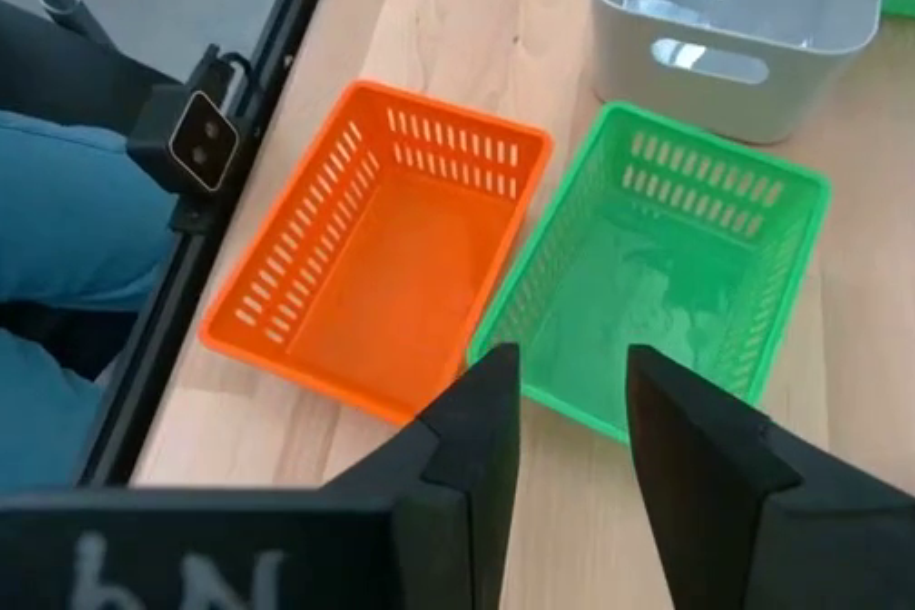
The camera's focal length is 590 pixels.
Prompt: What distance lies between the green basket @ <663, 262> and the tips of the gripper in mm?
Response: 221 mm away.

Prompt: left shift needed to align gripper with the orange basket @ <353, 298>?
Response: yes

Prompt: In which lateral direction, left or right, does the light grey basket @ <759, 20> sit relative to the gripper?
Response: Pretty sure it's right.

Prompt: If we only count the gripper's forward direction, how far is the light grey basket @ <759, 20> from the fingertips in mm?
Response: Around 323 mm forward.

Prompt: Vertically, in the gripper's view, how far is the light grey basket @ <759, 20> from the jaws' center line in mm?
Response: That's 83 mm up, gripper frame.

